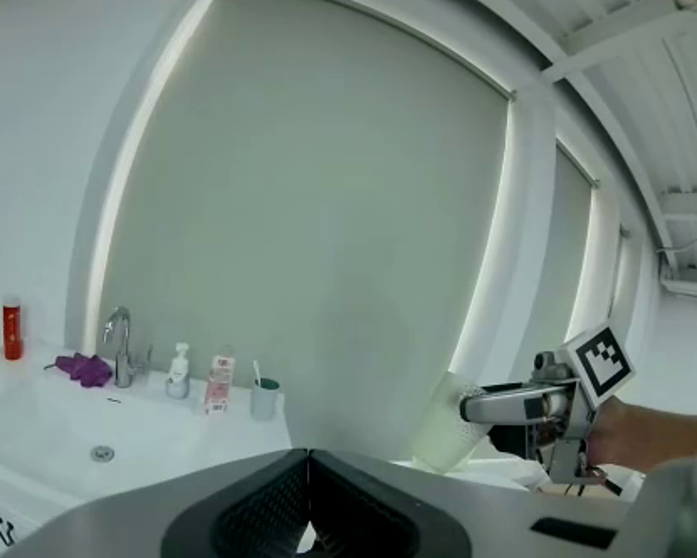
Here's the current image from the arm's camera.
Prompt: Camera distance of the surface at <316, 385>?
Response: 92.6cm

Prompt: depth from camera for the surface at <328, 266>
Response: 92.8cm

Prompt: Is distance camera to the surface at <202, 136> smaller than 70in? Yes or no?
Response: yes

